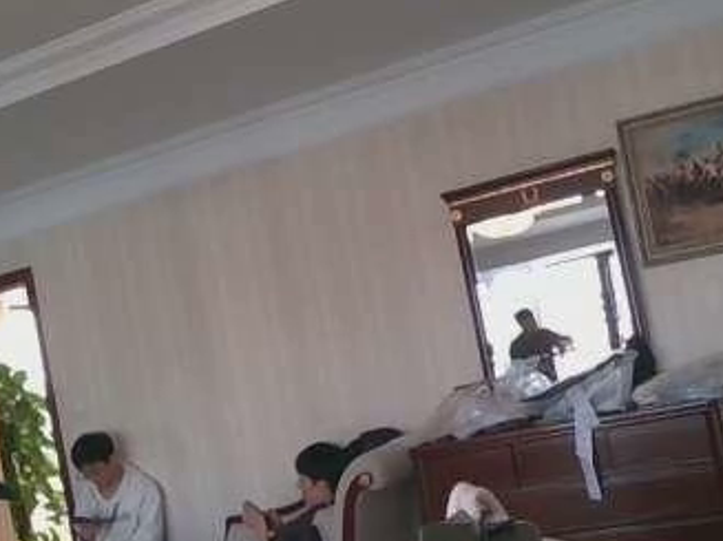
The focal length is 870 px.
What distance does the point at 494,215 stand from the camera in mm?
3649

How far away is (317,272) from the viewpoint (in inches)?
158.29

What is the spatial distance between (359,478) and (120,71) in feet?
5.754

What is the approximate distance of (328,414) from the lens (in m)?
3.979

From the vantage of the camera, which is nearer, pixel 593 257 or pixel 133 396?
pixel 593 257

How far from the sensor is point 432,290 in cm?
378.8

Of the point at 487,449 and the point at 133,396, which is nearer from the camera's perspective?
the point at 487,449

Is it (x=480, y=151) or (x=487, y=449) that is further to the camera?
(x=480, y=151)

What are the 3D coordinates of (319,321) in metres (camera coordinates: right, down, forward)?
(-0.186, 0.238, 4.009)

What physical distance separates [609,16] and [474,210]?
951 mm

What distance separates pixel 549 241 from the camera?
139.67 inches

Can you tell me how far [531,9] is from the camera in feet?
11.406

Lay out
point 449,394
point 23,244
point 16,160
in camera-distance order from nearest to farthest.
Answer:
point 449,394 < point 16,160 < point 23,244

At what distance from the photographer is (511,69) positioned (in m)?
3.675

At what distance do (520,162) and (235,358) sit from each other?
5.372ft

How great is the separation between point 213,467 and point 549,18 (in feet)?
8.429

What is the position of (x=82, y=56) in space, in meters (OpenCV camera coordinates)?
(-1.012, -0.780, 3.323)

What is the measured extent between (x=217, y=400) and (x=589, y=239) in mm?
1934

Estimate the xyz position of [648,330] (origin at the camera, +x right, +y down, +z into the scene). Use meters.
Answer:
(1.158, 0.240, 3.404)

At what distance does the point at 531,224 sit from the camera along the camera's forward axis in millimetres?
3580

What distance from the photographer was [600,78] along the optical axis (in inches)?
138.64

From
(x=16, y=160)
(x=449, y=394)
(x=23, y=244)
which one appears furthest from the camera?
(x=23, y=244)

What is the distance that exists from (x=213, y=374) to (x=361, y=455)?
1.260 meters
